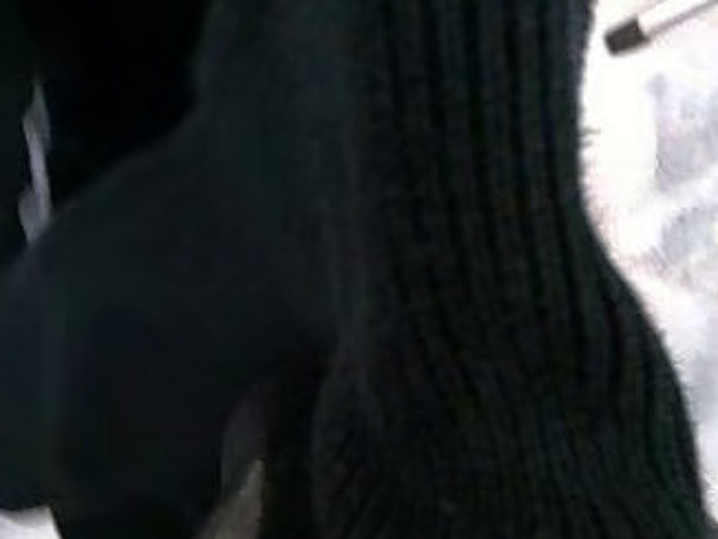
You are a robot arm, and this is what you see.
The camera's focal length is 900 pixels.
[INFO] estimated depth of the surface at (356,354): 2.4 in.
[INFO] more distant of the surface at (652,85) / the surface at (370,522): The surface at (652,85).
[INFO] larger camera distance the surface at (222,529) or the surface at (692,109): The surface at (692,109).
[INFO] estimated depth of the surface at (339,394): 2.5 in.
[INFO] estimated depth of the surface at (431,414): 2.3 in.
